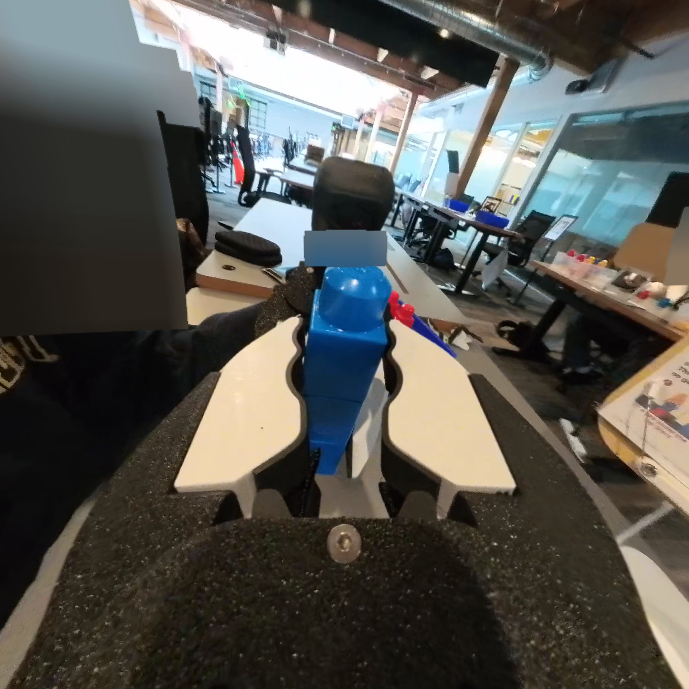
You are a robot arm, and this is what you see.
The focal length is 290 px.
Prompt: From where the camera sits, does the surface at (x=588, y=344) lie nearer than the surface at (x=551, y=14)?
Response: Yes

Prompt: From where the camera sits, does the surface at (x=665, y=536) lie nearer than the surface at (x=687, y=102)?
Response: Yes

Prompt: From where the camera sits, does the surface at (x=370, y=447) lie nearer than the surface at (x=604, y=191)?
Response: Yes

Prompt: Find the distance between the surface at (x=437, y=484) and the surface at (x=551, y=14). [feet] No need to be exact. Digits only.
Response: 20

